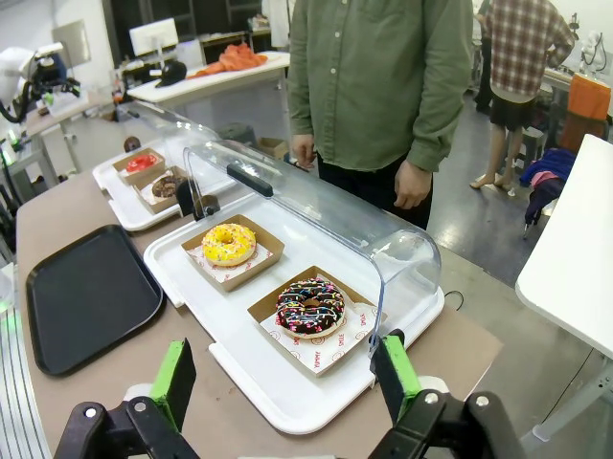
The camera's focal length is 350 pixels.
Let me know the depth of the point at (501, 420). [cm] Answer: 7.5cm.
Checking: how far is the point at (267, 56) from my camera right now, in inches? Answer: It's roughly 91.3in from the lens.
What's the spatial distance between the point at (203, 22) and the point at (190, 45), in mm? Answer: I'd say 860mm.
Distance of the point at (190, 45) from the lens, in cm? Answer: It's about 404.1cm away.
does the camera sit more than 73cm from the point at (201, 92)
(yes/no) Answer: Yes
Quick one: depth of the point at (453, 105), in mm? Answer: I'd estimate 635mm.
